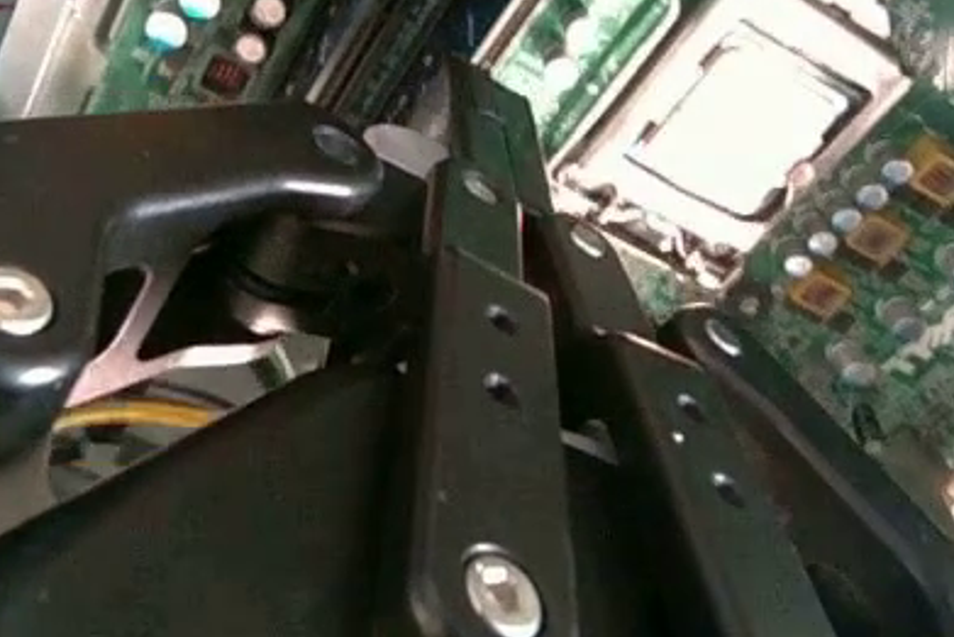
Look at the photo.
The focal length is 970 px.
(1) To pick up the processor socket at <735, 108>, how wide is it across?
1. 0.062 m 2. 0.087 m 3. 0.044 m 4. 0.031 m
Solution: 1. 0.062 m
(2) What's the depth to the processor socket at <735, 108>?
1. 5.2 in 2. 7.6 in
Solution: 2. 7.6 in
